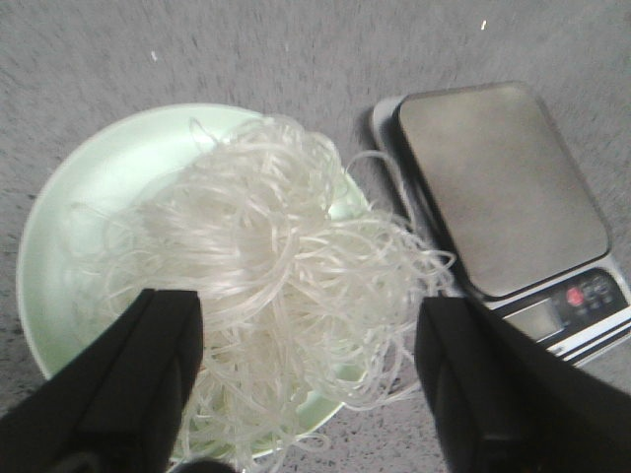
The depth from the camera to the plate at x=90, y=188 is 249 mm.
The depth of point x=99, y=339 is 90 mm.
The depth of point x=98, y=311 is 233 mm.
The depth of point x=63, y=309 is 225 mm.
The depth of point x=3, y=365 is 213 mm.
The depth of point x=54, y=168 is 253 mm.
